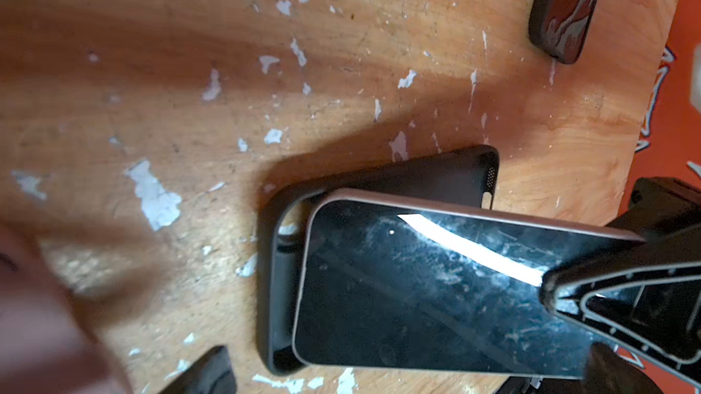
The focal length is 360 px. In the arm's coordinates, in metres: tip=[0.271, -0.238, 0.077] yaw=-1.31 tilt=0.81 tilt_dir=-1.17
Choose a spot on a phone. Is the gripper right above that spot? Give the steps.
Phone: pixel (415, 293)
Spot straight below the gripper: (299, 276)
Error right in the picture ~ 0.035 m
Error up in the picture ~ -0.013 m
Picture right, in the arm's axes = (cos(yaw), sin(yaw)) = (cos(-1.31), sin(-1.31)) = (0.258, -0.966)
Picture up, in the arm's axes = (-sin(yaw), cos(yaw)) = (0.966, 0.258)
Move = error right * picture right + error up * picture up = 0.035 * (0.258, -0.966) + (-0.013) * (0.966, 0.258) = (-0.004, -0.037) m
Target = tip + move = (0.271, -0.238) + (-0.004, -0.037) = (0.267, -0.275) m
Length of the move = sqrt((-0.004)**2 + (-0.037)**2) = 0.037 m
Lined up (within 0.02 m)? 0.037 >= 0.02, so no
